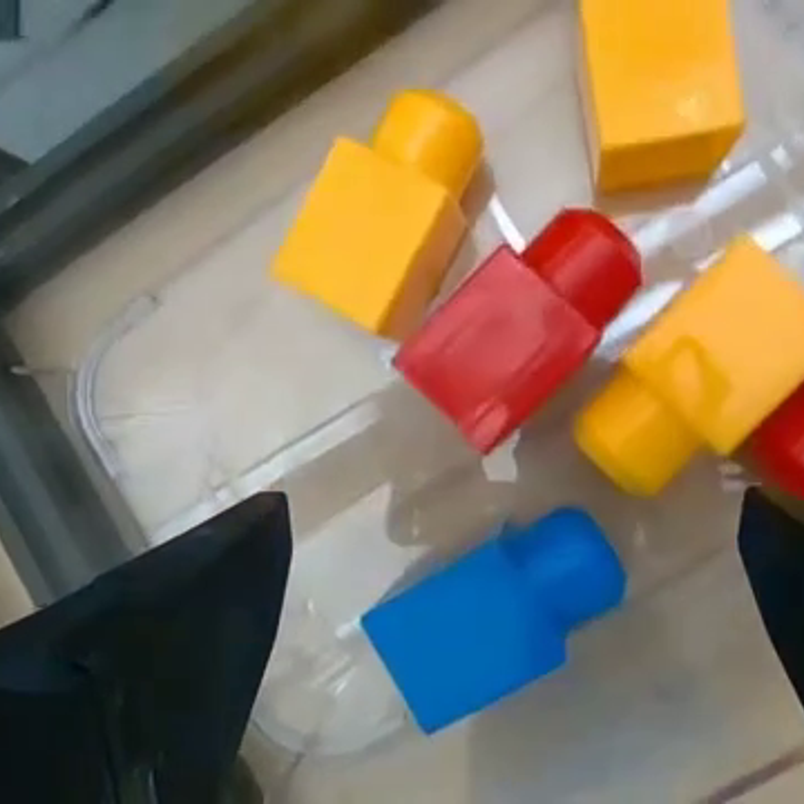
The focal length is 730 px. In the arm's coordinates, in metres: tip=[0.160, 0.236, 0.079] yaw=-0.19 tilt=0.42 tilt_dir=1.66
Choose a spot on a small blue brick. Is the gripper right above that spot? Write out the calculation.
Small blue brick: at (499, 615)
Where the gripper would land: (525, 497)
Gap right in the picture ≈ -0.006 m
Gap up in the picture ≈ -0.026 m
Picture right, in the arm's axes = (cos(yaw), sin(yaw)) = (cos(-0.19), sin(-0.19)) = (0.982, -0.189)
Picture up, in the arm's axes = (-sin(yaw), cos(yaw)) = (0.189, 0.982)
Move = gap right × picture right + gap up × picture up = -0.006 × (0.982, -0.189) + (-0.026) × (0.189, 0.982) = (-0.011, -0.024) m
New position = tip + move = (0.160, 0.236) + (-0.011, -0.024) = (0.149, 0.212) m
Distance to move = √((-0.011)² + (-0.024)²) = 0.026 m
Lined up (within 0.02 m)? 0.026 ≥ 0.02, so no
